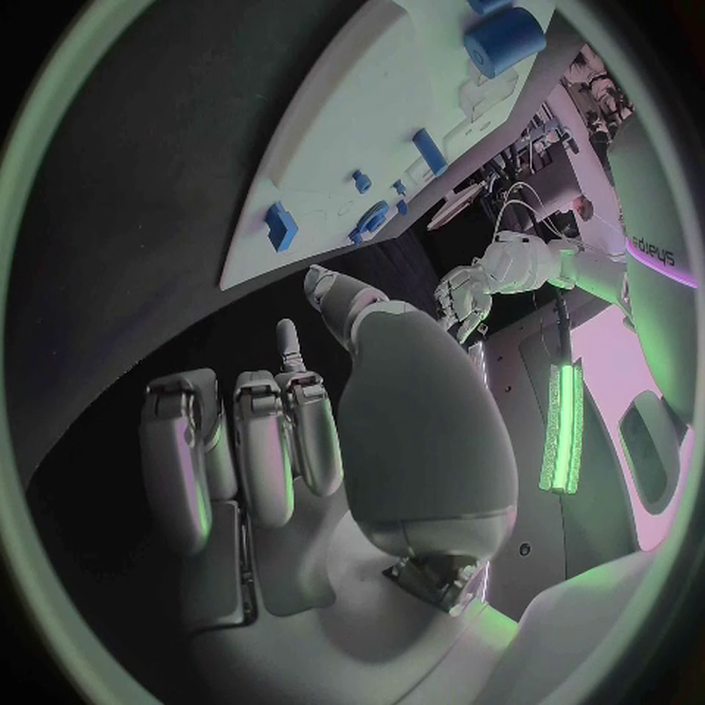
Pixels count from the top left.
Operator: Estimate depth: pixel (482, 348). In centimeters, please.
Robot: approx. 278.9 centimeters
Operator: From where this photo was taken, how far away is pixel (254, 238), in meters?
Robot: approx. 0.151 meters
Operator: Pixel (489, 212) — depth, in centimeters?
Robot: approx. 176.7 centimeters
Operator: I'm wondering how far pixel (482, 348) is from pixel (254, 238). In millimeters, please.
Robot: approx. 3487 millimeters
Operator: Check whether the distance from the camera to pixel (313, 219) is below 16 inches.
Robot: yes
